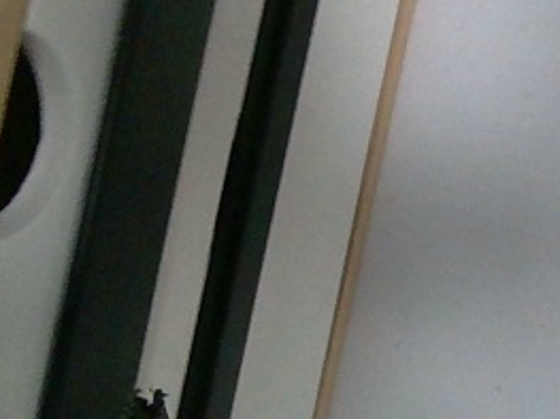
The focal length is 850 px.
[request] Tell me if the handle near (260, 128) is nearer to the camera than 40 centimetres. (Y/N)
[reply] Y.
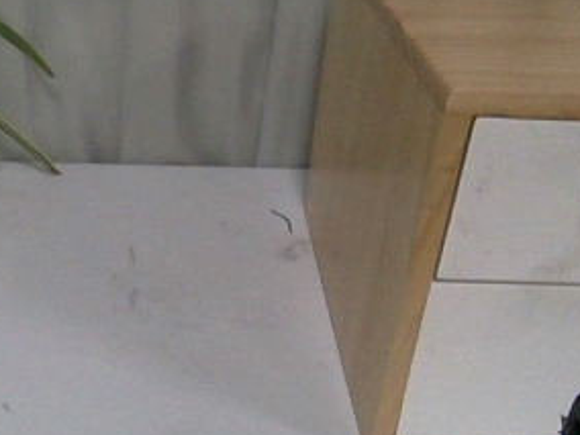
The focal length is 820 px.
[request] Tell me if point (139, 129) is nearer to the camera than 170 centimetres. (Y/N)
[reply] Y.
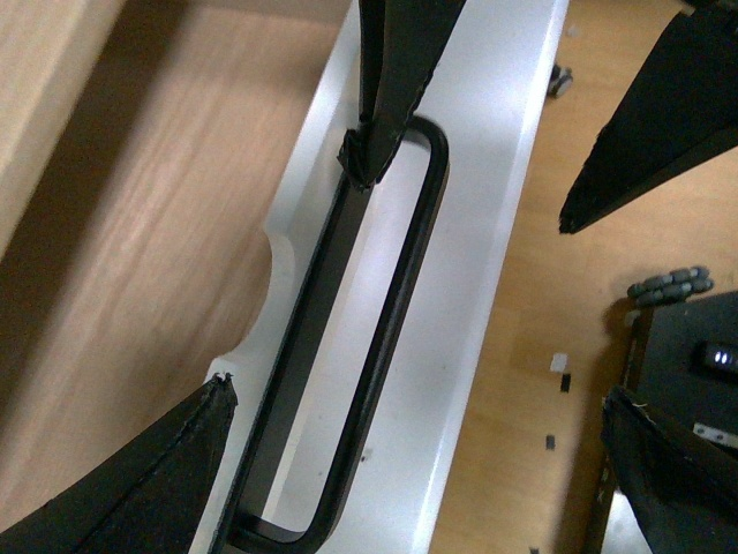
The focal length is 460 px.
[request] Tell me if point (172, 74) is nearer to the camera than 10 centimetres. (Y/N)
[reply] N.
